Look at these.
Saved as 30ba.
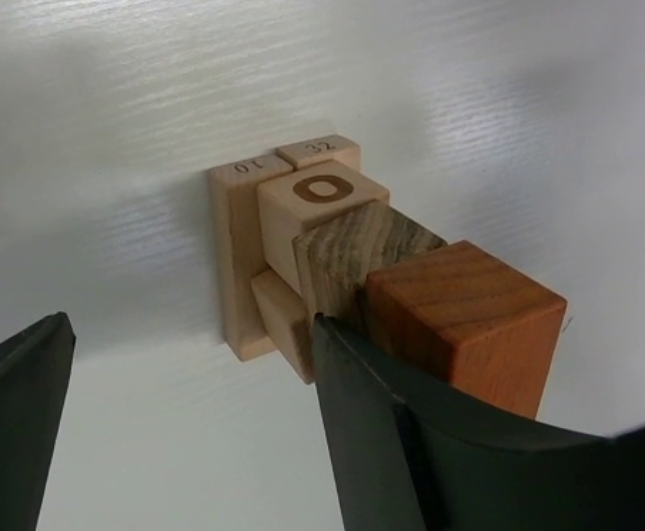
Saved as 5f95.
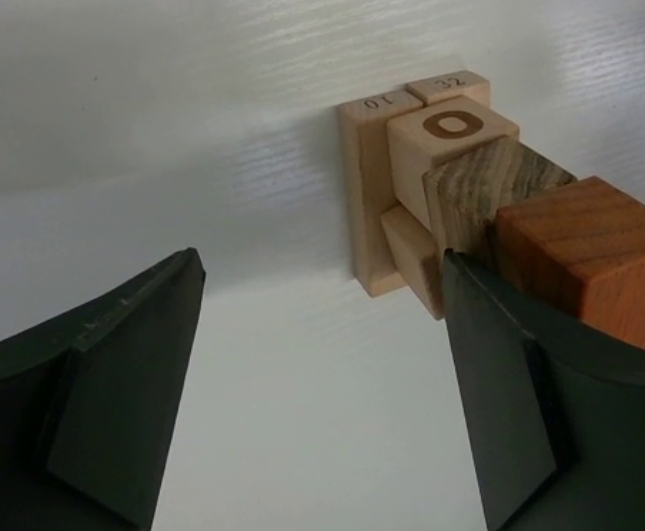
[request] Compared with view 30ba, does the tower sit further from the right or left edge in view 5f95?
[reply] left
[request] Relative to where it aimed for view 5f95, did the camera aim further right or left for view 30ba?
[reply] right
